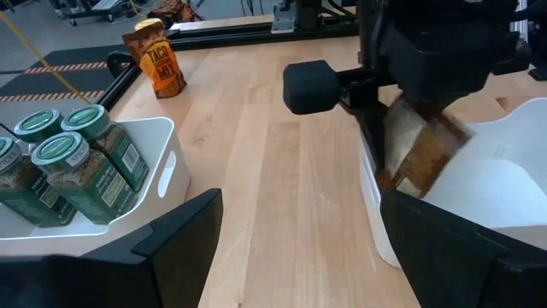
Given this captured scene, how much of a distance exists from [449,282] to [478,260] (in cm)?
1.3

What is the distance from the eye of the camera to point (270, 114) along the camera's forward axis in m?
0.435

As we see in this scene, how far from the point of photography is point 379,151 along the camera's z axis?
0.245 meters

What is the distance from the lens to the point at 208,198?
94 millimetres

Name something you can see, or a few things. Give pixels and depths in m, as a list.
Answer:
- small brown-orange packet [424,154]: 0.207 m

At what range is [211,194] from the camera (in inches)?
3.84

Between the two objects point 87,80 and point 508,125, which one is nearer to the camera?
point 508,125

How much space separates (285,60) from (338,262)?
41.5 cm

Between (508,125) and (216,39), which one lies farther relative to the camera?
(216,39)

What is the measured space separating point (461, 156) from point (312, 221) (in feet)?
0.615

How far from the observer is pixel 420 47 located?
155mm

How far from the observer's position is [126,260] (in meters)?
0.055

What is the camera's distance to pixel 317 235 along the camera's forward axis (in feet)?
0.927

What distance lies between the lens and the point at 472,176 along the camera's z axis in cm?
30.5

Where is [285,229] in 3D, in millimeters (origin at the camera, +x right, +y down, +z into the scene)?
(10, 76, 292)

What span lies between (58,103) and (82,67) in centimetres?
68.4

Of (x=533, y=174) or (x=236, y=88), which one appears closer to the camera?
(x=533, y=174)

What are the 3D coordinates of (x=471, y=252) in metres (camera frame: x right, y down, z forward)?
(0.045, 0.022, 0.063)
